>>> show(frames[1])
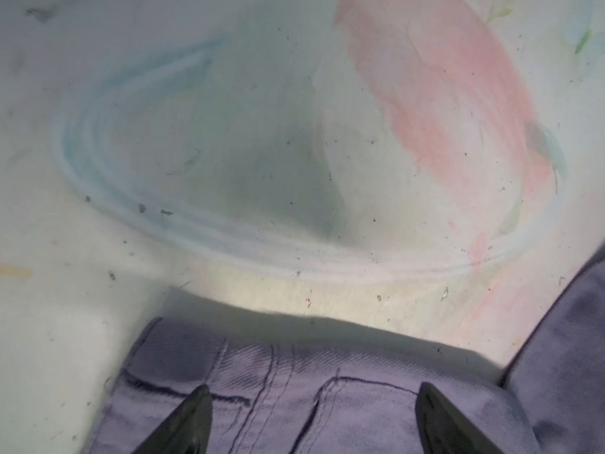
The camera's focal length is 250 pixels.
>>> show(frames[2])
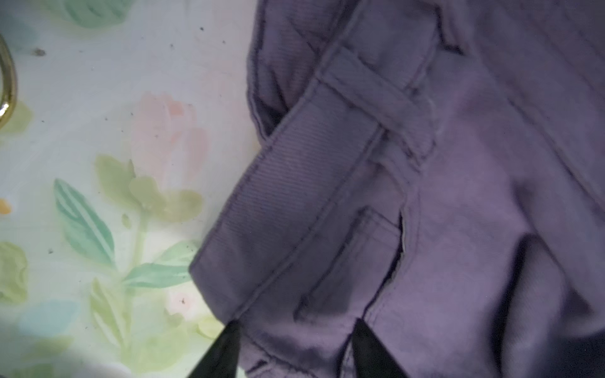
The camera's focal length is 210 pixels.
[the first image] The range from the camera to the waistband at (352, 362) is 14.3 centimetres.
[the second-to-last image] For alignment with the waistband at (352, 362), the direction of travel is right.
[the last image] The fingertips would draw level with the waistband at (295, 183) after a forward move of 1.9 centimetres.
